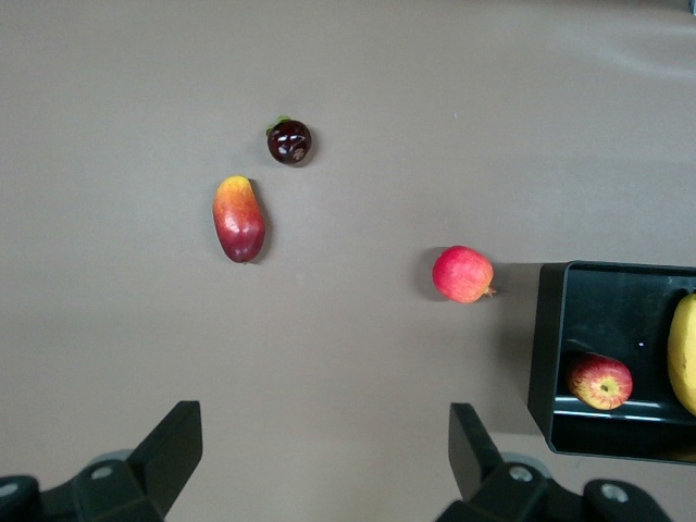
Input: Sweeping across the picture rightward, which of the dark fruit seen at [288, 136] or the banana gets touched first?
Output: The dark fruit
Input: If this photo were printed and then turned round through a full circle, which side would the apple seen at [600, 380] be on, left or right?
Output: Right
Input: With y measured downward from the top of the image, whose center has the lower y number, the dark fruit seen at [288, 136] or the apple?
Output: The dark fruit
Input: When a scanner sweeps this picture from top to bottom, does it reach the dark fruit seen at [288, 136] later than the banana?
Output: No
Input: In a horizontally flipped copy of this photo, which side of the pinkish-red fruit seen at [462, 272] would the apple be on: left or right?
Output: Left
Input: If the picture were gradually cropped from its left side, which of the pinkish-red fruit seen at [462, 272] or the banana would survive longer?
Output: The banana
